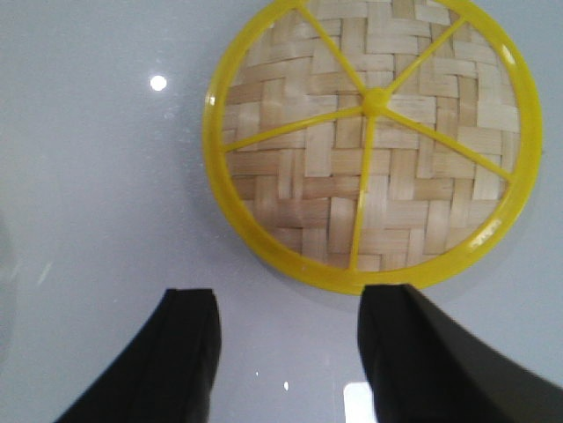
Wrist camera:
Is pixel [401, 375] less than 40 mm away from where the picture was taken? nope
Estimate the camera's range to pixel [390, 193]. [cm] 26.0 cm
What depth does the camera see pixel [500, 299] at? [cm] 27.9 cm
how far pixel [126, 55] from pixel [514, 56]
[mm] 270 mm
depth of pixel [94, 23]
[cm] 32.9 cm
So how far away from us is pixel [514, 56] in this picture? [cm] 28.7 cm
